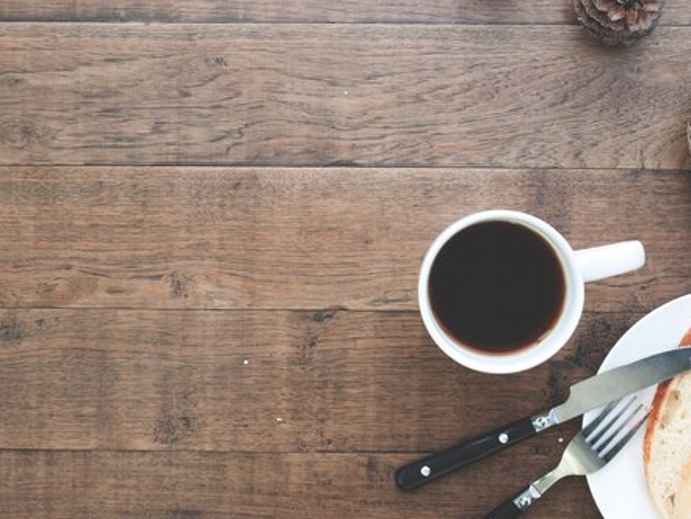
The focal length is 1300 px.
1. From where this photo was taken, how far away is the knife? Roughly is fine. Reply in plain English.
Along the camera's viewing axis, the knife is 74 centimetres out.
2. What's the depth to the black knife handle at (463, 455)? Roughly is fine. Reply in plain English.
Judging by eye, the black knife handle at (463, 455) is 75 centimetres from the camera.
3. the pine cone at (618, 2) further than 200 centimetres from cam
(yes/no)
No.
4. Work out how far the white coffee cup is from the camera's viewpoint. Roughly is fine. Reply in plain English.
Judging by eye, the white coffee cup is 70 centimetres from the camera.
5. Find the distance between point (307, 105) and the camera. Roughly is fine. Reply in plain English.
From the viewpoint of this photo, point (307, 105) is 78 centimetres away.
